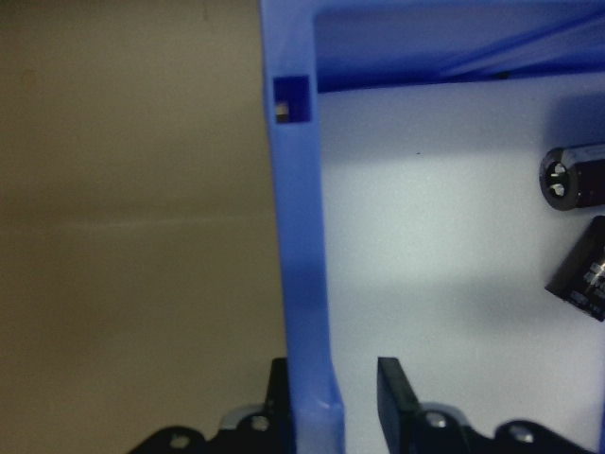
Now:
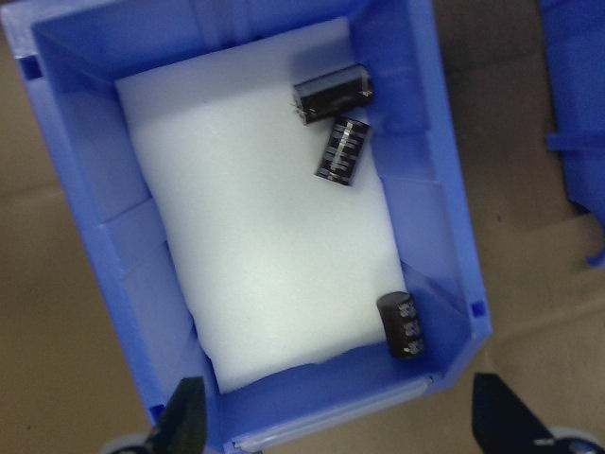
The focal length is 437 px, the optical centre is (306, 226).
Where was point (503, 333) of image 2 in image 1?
out of view
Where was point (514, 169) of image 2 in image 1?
out of view
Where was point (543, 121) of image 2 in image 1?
out of view
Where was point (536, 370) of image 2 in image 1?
out of view
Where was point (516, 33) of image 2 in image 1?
out of view
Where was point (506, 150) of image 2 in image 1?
out of view
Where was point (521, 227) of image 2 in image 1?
out of view
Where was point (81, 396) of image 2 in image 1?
out of view
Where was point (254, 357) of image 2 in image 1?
out of view
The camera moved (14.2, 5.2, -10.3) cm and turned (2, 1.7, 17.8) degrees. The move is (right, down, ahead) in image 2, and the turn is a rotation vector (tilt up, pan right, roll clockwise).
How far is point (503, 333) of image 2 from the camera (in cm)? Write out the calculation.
In image 1: out of view, so can't triangulate
Depth by eye ≈ 43.2 cm
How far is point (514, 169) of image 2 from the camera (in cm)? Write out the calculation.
In image 1: out of view, so can't triangulate
Depth by eye ≈ 40.5 cm
